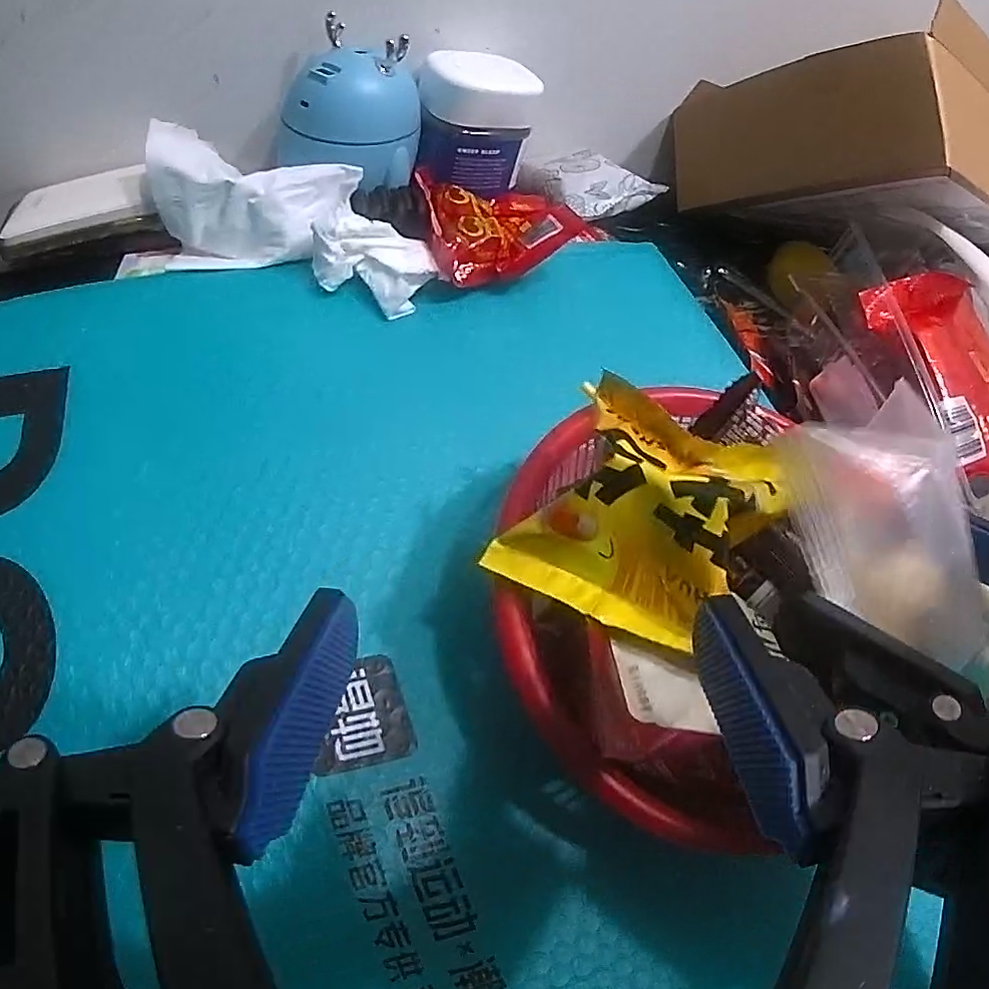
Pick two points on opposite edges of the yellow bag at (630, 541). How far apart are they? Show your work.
Actual span ≈ 5.7 cm
Endpoints: (594, 619), (683, 429)
Span in pixels = √((683 − 594)² + (619 − 429)²) = 210 px
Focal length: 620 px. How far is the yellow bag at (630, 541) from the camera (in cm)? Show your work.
Distance from the camera = focal length × actual span ÷ span in pixels = 620 × 5.7 ÷ 210 = 16.8 cm
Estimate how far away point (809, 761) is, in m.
0.07
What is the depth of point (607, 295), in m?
0.36
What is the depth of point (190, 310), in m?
0.27
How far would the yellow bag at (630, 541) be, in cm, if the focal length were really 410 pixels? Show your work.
Distance from the camera = focal length × actual span ÷ span in pixels = 410 × 5.7 ÷ 210 = 11.1 cm
